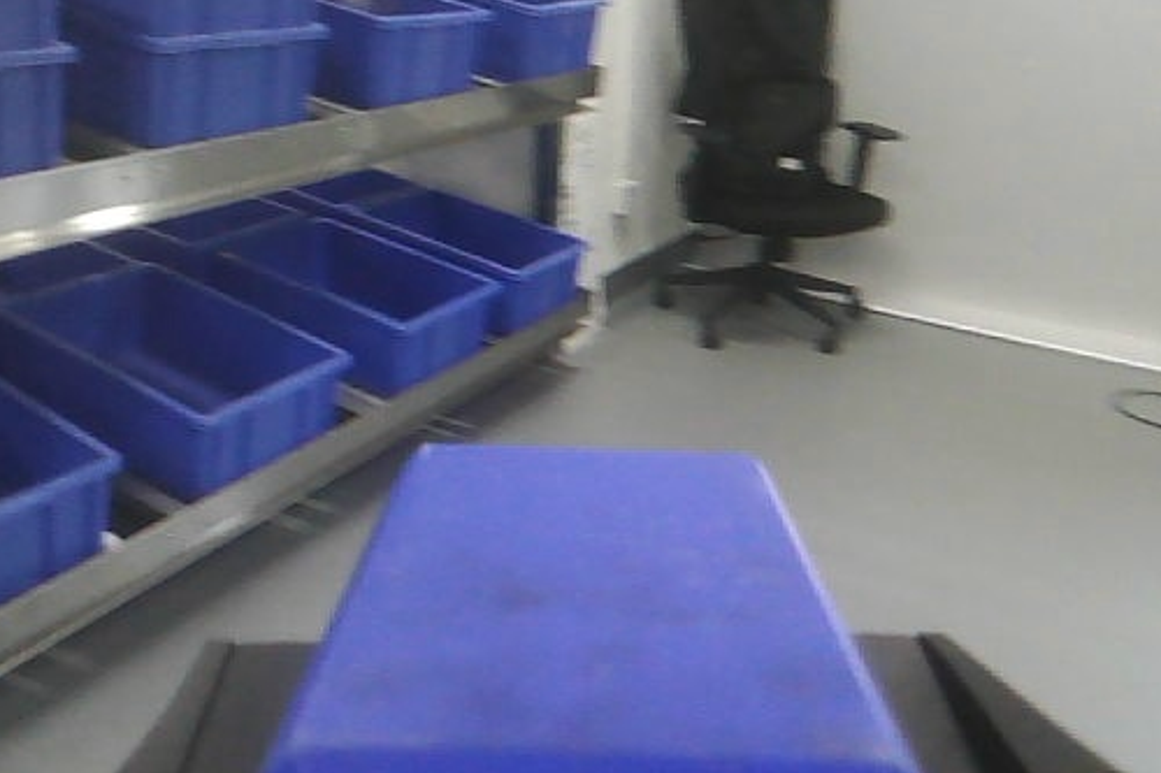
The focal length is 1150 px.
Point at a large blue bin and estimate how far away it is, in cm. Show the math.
Position in the image: (588, 755)
Edges: (286, 721), (890, 721)
Span in the image = 890 - 286 = 604 px
Actual span ≈ 4.0 cm
Depth = focal length * actual span / span in the image = 1150 * 4.0 / 604 = 7.6 cm
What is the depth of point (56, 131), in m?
1.370
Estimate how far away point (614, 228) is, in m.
3.083
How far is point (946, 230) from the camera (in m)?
3.295
